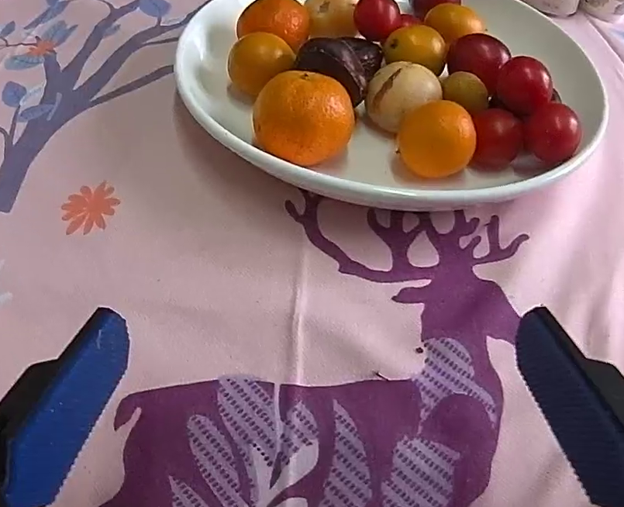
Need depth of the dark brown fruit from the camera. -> 218 millimeters
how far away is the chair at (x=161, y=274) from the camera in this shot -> no chair in this image
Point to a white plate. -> (x=204, y=104)
